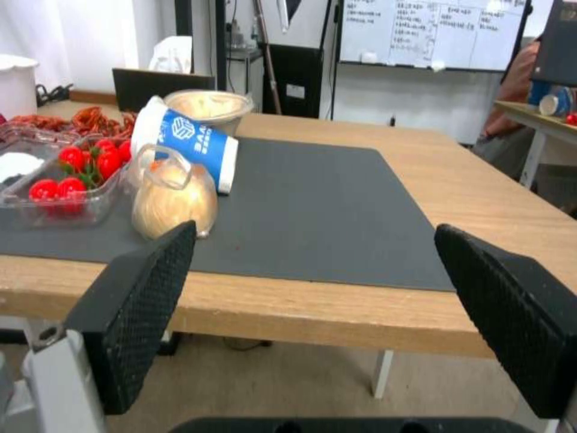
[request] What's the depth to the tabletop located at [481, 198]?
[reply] 406 mm
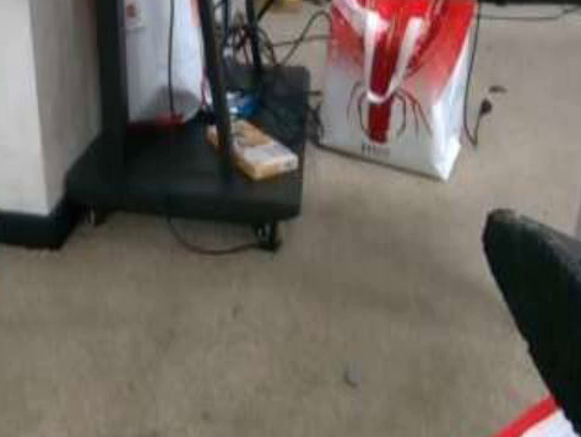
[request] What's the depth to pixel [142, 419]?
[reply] 699 mm
